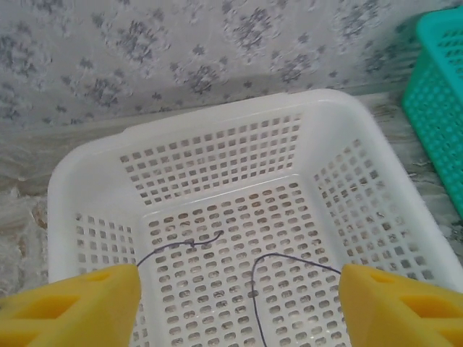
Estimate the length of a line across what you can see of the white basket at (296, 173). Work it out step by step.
Physical size ≈ 26.7 cm
Opposite edges: (49, 272), (410, 182)
Apparent size = sqrt((410 - 49)^2 + (272 - 182)^2) = 372 px
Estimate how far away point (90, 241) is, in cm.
21.4
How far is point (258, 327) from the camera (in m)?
0.262
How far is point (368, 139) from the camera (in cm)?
24.2
